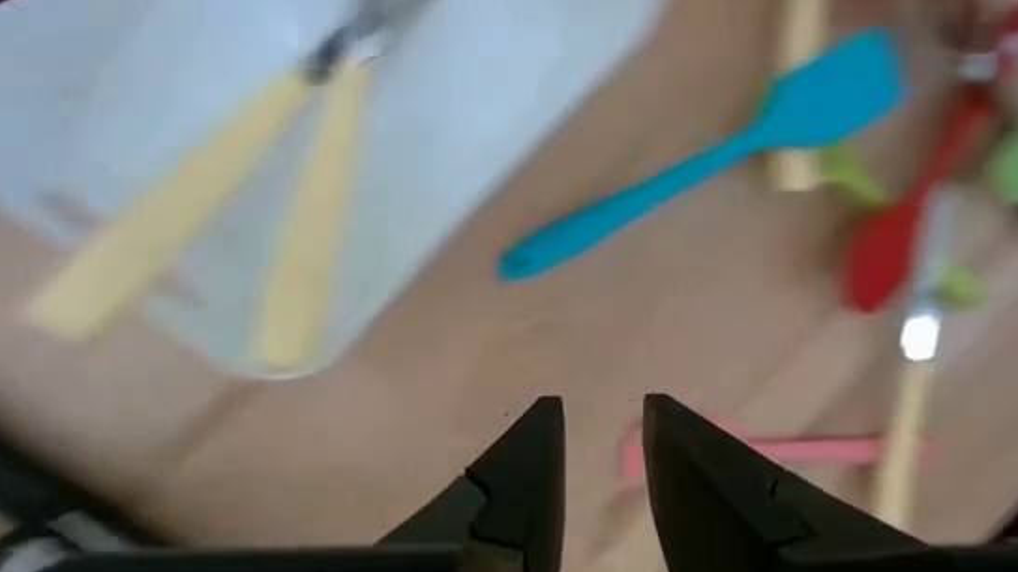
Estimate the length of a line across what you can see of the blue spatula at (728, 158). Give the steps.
Actual size ≈ 19.7 cm
Edge pixels: (531, 277), (898, 57)
Apparent size = √((898 − 531)² + (277 − 57)²) = 428 px
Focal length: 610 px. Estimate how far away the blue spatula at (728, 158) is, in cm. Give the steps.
Depth = focal length × actual size / apparent size = 610 × 19.7 / 428 = 28.1 cm
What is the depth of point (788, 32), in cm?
28.4
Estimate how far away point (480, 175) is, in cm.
21.0
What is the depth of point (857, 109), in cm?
27.7
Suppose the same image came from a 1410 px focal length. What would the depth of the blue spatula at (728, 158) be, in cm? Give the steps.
Depth = focal length × actual size / apparent size = 1410 × 19.7 / 428 = 64.9 cm
